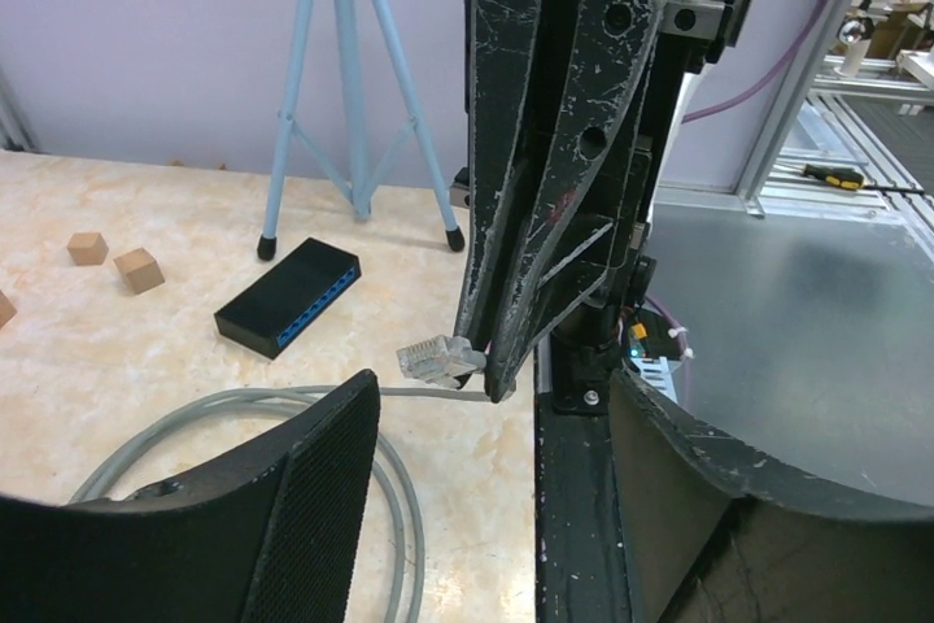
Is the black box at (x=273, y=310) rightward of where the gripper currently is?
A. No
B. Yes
A
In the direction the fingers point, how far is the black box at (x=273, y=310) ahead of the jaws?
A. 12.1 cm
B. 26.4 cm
B
